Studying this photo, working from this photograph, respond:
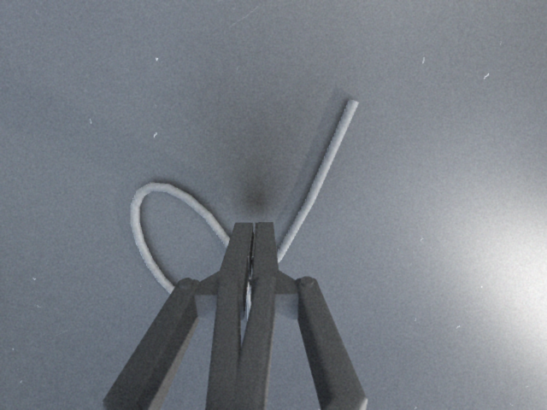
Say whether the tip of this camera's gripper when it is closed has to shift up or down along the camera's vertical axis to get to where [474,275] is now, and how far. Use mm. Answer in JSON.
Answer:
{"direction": "down", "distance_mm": 29}

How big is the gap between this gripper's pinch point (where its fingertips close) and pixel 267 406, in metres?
0.164

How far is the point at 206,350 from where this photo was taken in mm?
213

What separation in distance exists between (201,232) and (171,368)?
0.089m

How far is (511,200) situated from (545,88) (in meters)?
0.056

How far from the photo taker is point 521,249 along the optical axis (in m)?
0.179

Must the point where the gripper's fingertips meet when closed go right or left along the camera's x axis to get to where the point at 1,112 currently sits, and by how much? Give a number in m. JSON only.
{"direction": "left", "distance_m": 0.118}

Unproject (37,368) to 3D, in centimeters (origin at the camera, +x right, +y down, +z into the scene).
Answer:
(-16.8, 11.7, 22.0)

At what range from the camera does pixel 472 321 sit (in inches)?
7.96

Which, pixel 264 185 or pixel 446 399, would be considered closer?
pixel 264 185

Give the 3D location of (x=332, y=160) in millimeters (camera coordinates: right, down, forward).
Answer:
(29, -22, 152)

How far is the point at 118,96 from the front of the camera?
5.60 inches

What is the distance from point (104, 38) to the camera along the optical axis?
0.434 ft

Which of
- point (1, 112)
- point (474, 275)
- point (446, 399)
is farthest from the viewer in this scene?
point (446, 399)

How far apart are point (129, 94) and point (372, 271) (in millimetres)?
160

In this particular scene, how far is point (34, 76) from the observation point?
13.8cm

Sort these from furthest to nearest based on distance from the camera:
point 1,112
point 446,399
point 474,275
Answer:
point 446,399, point 474,275, point 1,112

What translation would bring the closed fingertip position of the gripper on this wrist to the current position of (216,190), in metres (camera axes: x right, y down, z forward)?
(-0.020, -0.021, 0.006)

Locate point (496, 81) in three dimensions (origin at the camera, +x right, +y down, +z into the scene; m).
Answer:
(0.101, -0.056, 0.140)

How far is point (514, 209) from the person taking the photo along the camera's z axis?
0.168m

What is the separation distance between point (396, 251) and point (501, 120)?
84mm

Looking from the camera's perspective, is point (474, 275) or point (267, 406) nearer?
point (474, 275)

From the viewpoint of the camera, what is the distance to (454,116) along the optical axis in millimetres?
147

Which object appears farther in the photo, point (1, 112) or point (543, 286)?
point (543, 286)

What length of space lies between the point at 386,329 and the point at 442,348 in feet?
0.147

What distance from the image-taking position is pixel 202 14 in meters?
0.129

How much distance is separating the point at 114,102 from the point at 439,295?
21.2cm
